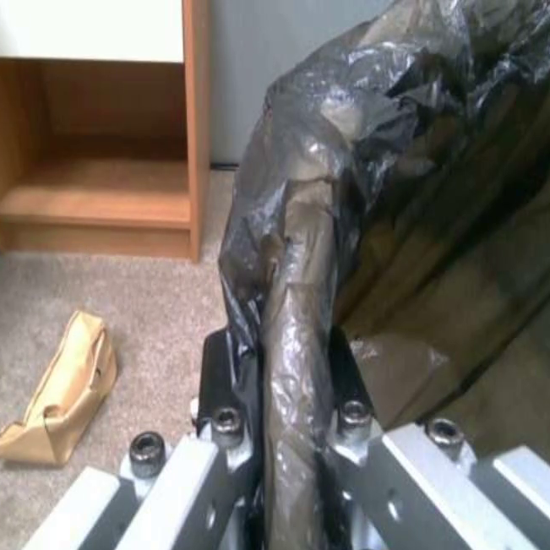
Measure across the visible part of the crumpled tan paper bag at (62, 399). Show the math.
True span ~ 7.7 cm
Opposite edges: (39, 383), (92, 419)
Apparent span = sqrt((92 - 39)**2 + (419 - 383)**2) = 64 px
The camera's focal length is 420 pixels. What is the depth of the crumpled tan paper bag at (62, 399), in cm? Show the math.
Distance from the camera = focal length * true span / apparent span = 420 * 7.7 / 64 = 50.5 cm
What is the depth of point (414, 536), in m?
0.079
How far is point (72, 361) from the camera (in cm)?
55.0
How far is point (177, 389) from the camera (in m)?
0.593
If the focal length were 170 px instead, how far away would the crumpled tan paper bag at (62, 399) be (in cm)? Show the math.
Distance from the camera = focal length * true span / apparent span = 170 * 7.7 / 64 = 20.5 cm
